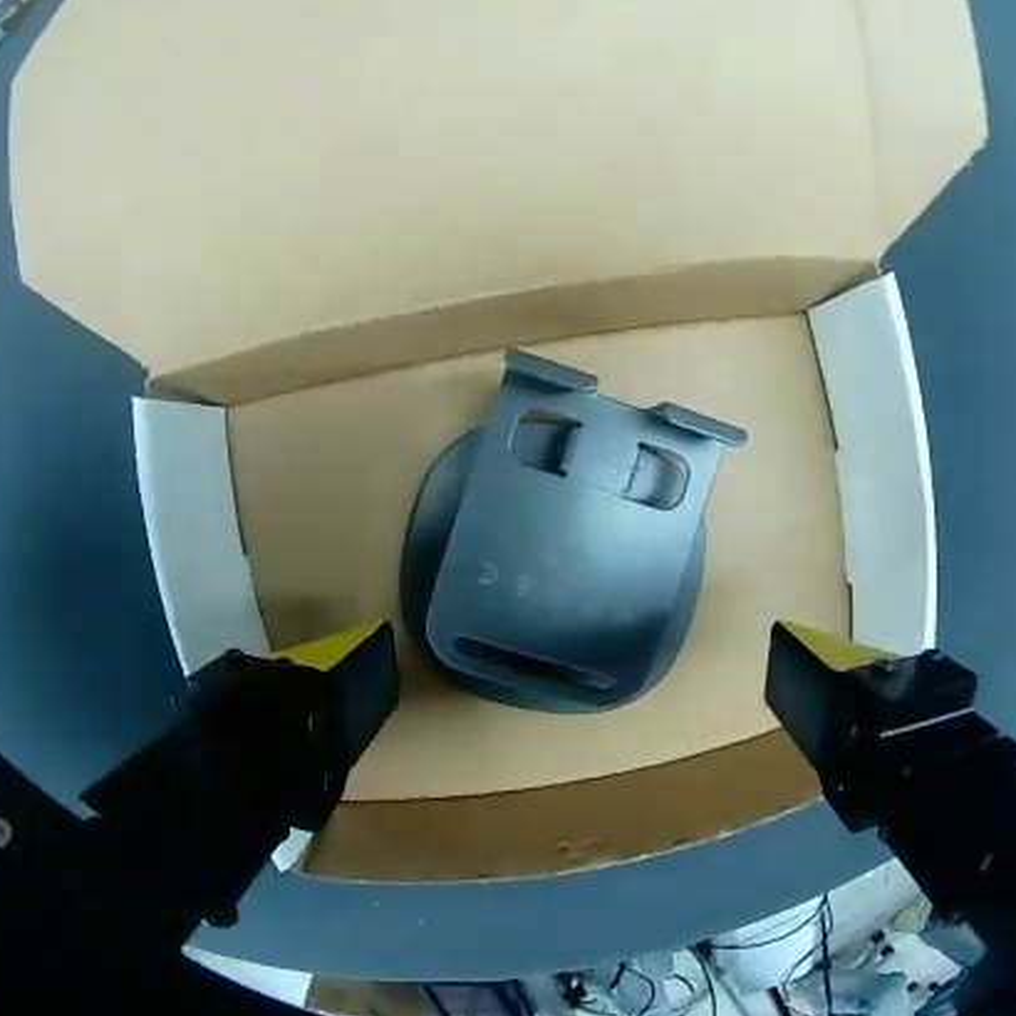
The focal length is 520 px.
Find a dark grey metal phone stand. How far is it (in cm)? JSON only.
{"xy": [553, 543], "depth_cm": 12.7}
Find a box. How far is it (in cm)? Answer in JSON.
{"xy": [385, 112], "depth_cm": 8.6}
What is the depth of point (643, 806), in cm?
13.0
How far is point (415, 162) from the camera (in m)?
0.092
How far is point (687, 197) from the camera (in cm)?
10.5
